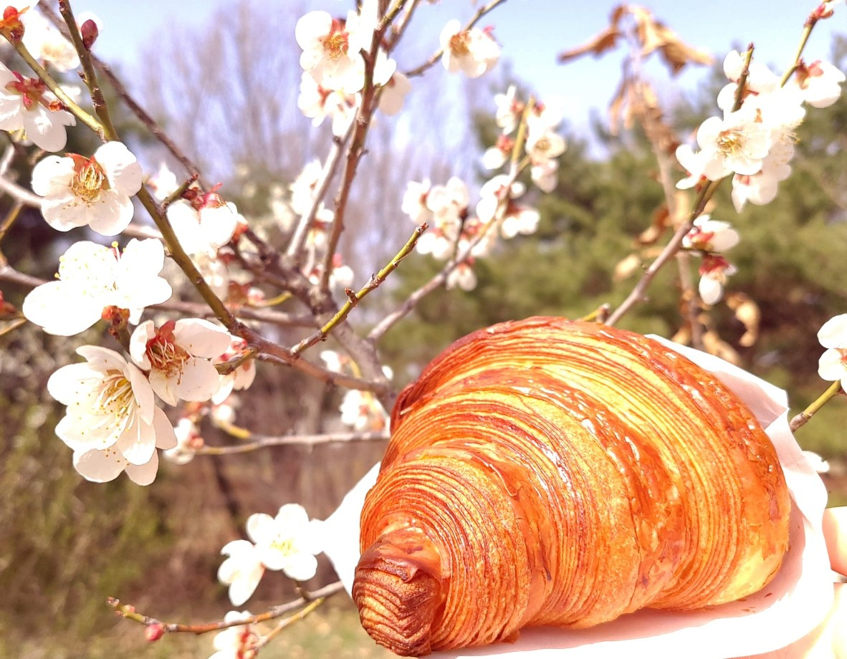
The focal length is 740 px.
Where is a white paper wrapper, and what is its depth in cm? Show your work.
Pixel: (675, 627)
Edge pixels: (347, 587), (824, 546)
Apparent size = √((824 - 347)² + (587 - 546)²) = 479 px
Actual size ≈ 13.1 cm
Distance from the camera = focal length · actual size / apparent size = 740 · 13.1 / 479 = 20.2 cm
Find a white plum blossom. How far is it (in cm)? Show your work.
Pixel: (99, 286)
Edge pixels: (24, 314), (163, 261)
Apparent size = √((163 - 24)² + (314 - 261)²) = 149 px
Actual size ≈ 3.2 cm
Distance from the camera = focal length · actual size / apparent size = 740 · 3.2 / 149 = 15.9 cm
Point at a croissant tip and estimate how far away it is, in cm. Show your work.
Pixel: (399, 593)
Edge pixels: (395, 533), (403, 655)
Apparent size = √((403 - 395)² + (655 - 533)²) = 122 px
Actual size ≈ 3.0 cm
Distance from the camera = focal length · actual size / apparent size = 740 · 3.0 / 122 = 18.2 cm
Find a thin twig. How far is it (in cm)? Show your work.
Pixel: (220, 623)
Edge pixels: (119, 615), (342, 588)
Apparent size = √((342 - 119)² + (615 - 588)²) = 225 px
Actual size ≈ 7.4 cm
Distance from the camera = focal length · actual size / apparent size = 740 · 7.4 / 225 = 24.3 cm
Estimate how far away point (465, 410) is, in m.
0.205
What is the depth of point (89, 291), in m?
0.159
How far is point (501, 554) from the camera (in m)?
0.183
